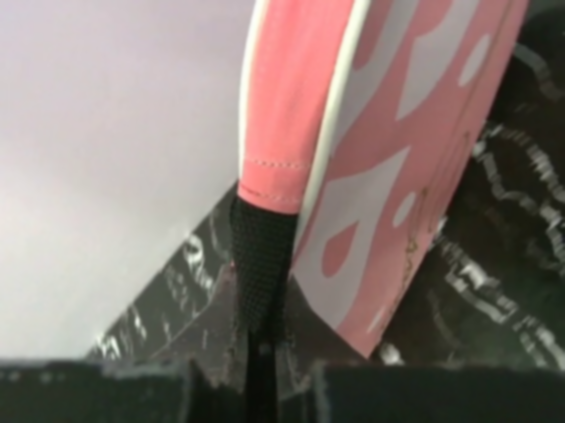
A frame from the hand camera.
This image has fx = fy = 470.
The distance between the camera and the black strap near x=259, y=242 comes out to 10 centimeters.
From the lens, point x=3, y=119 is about 26 centimeters away.
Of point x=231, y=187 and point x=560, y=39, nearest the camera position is point x=560, y=39.
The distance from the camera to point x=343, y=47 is 10 centimeters.
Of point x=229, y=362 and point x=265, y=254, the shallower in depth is point x=229, y=362.
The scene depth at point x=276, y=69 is 10 centimeters.
